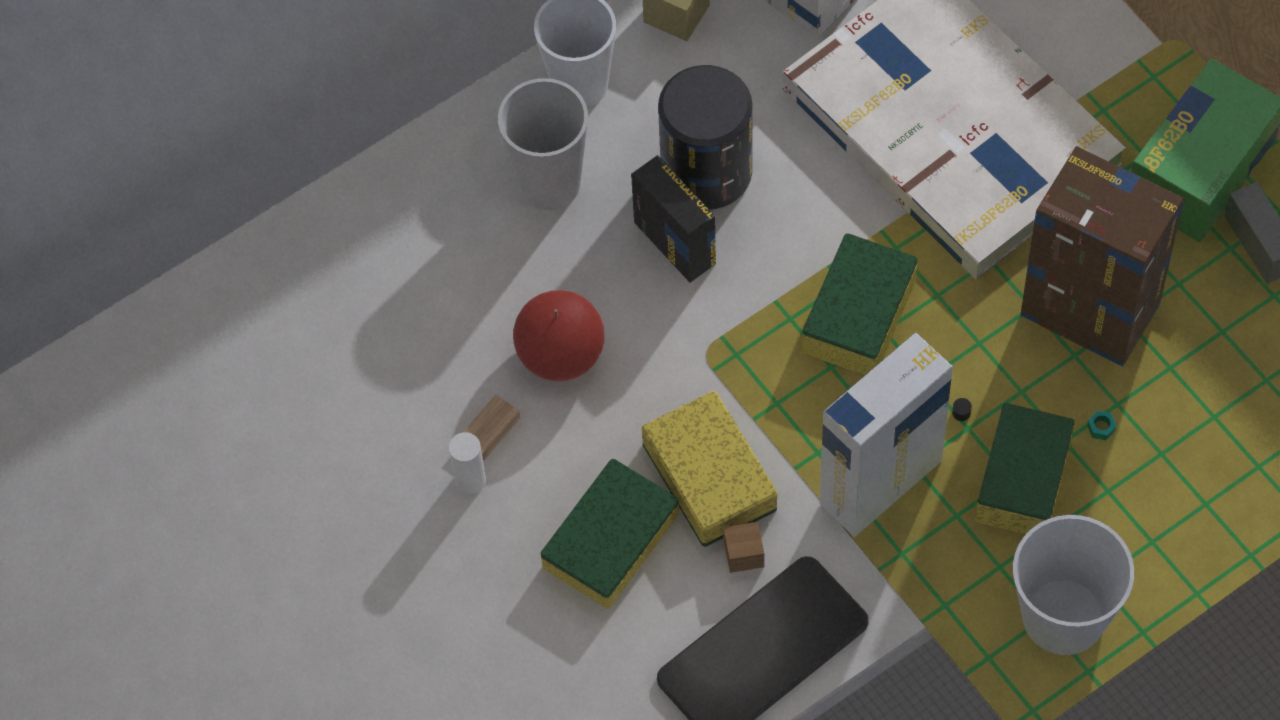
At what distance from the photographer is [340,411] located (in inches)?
108.01

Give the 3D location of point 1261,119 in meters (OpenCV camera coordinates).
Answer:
(0.492, -0.190, 2.765)

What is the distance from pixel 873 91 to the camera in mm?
2827

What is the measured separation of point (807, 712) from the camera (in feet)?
8.61

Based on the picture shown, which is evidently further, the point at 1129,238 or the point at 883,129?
the point at 883,129

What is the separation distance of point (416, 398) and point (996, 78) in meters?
0.54

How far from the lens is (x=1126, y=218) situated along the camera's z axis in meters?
2.60

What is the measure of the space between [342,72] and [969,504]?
2.094 feet

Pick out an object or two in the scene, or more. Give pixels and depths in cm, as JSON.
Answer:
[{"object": "cap", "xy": [961, 409], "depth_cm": 271.4}, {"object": "can", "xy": [708, 132], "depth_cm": 272.0}]

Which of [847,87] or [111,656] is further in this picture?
[847,87]

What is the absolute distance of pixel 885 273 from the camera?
2.74 m

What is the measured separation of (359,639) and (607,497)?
0.714 feet

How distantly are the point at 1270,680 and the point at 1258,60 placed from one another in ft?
2.35

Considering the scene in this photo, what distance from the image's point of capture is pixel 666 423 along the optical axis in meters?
2.69

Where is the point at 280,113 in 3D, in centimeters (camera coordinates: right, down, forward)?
(-29.6, -20.3, 287.1)

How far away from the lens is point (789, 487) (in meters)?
2.70

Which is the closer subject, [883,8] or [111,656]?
[111,656]

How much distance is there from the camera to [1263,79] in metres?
3.21
